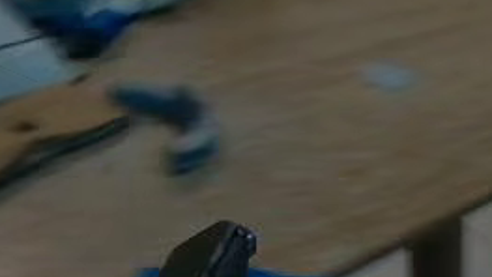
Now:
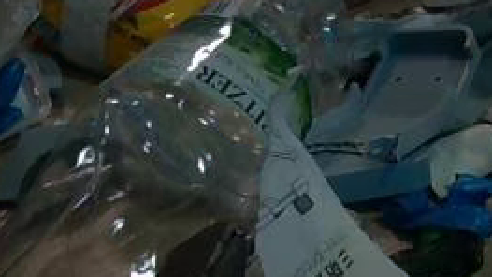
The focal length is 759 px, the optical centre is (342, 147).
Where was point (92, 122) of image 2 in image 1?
out of view
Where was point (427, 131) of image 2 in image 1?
out of view
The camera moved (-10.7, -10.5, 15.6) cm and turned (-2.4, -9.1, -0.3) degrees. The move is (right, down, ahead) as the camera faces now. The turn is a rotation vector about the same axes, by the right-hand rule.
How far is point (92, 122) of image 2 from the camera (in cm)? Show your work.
In image 1: out of view, so can't triangulate
Estimated depth ≈ 22.5 cm
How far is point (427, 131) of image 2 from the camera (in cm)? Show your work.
In image 1: out of view, so can't triangulate
Estimated depth ≈ 28.0 cm
